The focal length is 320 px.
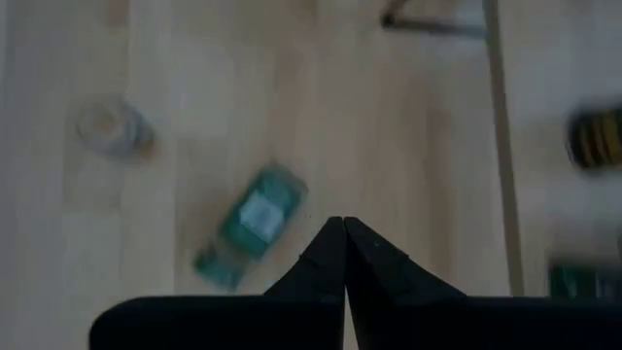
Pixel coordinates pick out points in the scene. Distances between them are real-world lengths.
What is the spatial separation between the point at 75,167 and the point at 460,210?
37.3 centimetres

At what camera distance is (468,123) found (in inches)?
14.20

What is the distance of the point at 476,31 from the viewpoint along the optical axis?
0.371 m

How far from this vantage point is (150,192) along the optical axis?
266 mm

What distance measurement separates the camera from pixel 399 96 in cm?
33.7

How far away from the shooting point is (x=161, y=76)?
0.896 feet

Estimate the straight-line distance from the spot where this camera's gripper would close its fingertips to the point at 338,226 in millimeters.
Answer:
14

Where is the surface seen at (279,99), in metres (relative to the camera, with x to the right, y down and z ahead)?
(-0.033, -0.073, 0.301)

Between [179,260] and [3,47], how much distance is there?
0.215 metres

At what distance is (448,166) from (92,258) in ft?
1.151

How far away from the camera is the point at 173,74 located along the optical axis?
0.276m

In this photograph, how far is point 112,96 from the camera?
0.262 m

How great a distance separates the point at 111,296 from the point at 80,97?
0.164 metres

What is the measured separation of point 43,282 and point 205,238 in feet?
0.403

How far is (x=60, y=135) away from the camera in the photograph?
0.821 feet

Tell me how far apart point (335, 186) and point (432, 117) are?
13.8 centimetres

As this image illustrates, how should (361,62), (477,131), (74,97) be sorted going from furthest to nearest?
1. (477,131)
2. (361,62)
3. (74,97)

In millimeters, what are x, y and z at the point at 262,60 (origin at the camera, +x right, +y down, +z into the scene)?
(-48, -110, 298)

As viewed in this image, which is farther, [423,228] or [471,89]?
[471,89]

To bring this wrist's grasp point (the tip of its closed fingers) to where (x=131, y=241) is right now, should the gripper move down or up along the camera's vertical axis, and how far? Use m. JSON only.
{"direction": "down", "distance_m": 0.036}

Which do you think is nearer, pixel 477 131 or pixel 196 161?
pixel 196 161

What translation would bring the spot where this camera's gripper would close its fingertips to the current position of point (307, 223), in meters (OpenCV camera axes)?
(-0.016, 0.026, 0.193)

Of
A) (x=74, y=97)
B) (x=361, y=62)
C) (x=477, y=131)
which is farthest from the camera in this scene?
(x=477, y=131)

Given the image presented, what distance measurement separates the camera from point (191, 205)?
27.4 cm

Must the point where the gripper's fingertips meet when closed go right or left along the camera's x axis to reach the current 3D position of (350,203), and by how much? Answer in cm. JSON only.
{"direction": "right", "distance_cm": 2.6}

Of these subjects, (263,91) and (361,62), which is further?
(361,62)

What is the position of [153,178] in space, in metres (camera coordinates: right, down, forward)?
(-0.137, 0.002, 0.267)
